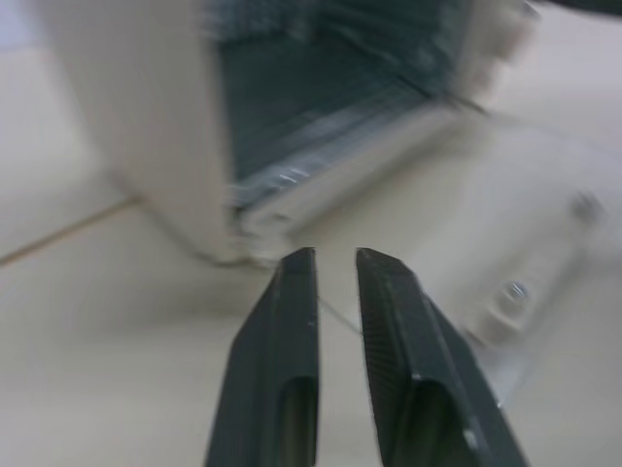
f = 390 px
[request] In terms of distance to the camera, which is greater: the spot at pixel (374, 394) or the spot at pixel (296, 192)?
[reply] The spot at pixel (296, 192)
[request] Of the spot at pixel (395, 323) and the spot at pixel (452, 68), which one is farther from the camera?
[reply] The spot at pixel (452, 68)
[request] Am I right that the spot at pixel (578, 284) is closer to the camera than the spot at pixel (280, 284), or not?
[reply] No
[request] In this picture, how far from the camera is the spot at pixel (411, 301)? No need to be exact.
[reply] 0.07 m
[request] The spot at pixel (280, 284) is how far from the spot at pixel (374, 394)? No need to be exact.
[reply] 0.03 m
